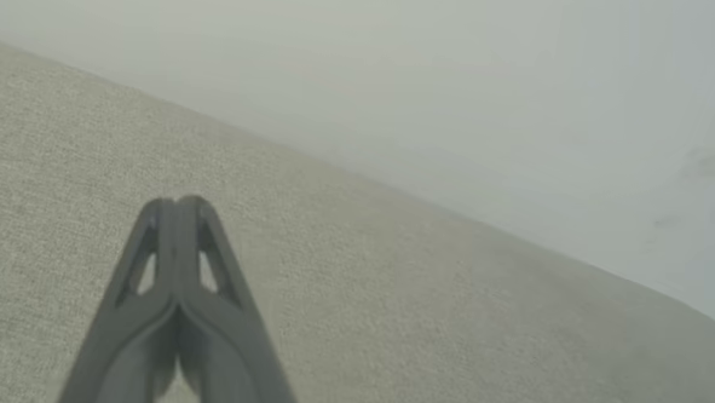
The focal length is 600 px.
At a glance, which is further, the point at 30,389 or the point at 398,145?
the point at 398,145

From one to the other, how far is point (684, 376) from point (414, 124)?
1.199 feet

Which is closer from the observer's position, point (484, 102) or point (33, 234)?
point (33, 234)

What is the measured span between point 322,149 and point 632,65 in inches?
14.36

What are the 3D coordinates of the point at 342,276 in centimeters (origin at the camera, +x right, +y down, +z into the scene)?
(-0.9, 4.4, 36.3)

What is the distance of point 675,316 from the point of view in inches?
24.37

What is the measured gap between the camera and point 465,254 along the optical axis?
48.1cm

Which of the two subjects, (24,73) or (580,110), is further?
(580,110)

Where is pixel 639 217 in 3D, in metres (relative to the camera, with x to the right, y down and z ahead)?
(0.369, 0.019, 0.918)

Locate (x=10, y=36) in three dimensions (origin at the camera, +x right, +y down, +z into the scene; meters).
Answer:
(-0.367, -0.179, 0.570)

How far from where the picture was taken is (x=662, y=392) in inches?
18.30

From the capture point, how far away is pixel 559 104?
2.559 feet

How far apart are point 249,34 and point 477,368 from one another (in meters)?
0.42

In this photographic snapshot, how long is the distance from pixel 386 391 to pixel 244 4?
45.0 cm

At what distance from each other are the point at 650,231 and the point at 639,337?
1.502ft

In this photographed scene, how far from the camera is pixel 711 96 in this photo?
82.8 cm

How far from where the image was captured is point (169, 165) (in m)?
0.36

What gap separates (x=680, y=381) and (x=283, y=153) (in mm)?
330

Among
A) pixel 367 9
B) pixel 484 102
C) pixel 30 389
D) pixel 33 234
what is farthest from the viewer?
pixel 484 102

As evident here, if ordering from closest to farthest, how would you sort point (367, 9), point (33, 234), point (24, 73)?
1. point (33, 234)
2. point (24, 73)
3. point (367, 9)

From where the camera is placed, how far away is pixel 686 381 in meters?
0.51

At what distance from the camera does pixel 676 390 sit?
482 mm

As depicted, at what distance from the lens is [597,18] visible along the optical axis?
72.7 centimetres
